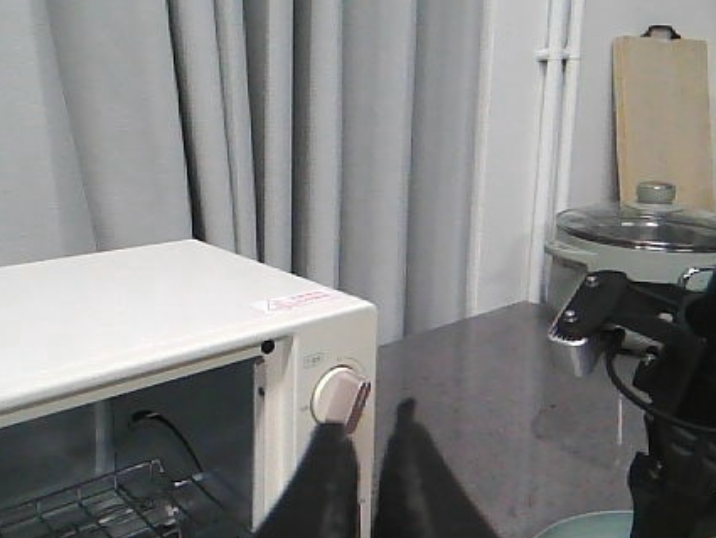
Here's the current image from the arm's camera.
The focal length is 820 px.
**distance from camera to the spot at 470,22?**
102.4 centimetres

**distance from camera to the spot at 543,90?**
115.3 centimetres

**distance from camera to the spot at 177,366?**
40.8 centimetres

